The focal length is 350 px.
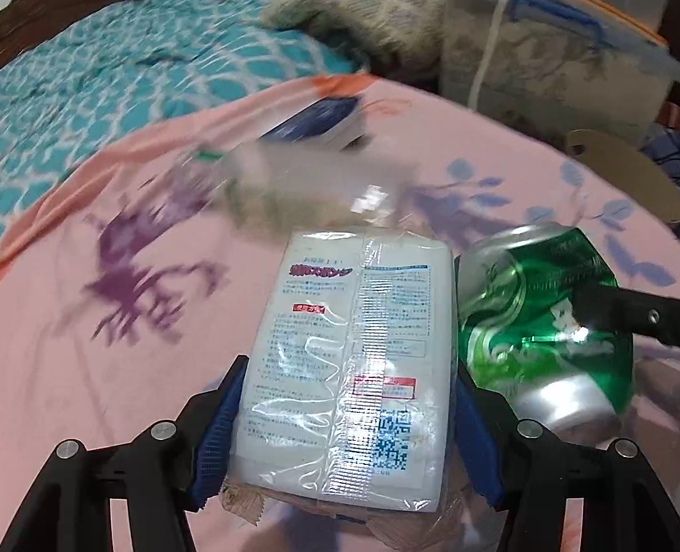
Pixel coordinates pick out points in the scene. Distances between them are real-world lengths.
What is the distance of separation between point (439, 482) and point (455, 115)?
43.8cm

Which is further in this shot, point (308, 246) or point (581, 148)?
point (581, 148)

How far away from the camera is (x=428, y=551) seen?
0.123 metres

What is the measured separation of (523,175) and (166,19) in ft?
5.742

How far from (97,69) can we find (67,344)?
1202 mm

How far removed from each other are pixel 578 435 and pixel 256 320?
0.183m

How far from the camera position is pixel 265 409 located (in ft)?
0.301

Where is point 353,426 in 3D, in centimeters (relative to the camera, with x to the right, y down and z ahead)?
(0.3, 3.9, 8.6)

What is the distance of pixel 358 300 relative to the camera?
0.109 meters

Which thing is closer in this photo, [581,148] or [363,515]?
[363,515]

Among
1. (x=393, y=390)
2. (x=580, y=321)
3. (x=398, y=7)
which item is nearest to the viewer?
(x=393, y=390)

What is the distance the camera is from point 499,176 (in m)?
0.312

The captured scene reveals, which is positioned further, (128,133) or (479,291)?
(128,133)

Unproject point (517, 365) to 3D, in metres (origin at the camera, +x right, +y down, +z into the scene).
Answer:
(0.070, 0.035, 0.123)

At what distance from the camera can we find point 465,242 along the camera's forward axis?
0.251m

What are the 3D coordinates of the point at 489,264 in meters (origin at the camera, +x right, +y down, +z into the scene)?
(0.063, -0.005, 0.140)

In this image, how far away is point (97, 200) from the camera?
0.326 m

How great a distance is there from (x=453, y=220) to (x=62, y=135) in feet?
2.571

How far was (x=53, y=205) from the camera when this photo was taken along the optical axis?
31.8cm

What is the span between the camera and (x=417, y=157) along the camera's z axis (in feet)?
1.104

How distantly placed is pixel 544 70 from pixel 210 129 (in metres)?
0.522

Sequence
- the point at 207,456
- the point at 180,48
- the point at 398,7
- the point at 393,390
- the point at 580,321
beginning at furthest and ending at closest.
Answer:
the point at 180,48
the point at 398,7
the point at 580,321
the point at 393,390
the point at 207,456

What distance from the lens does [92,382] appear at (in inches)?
7.10
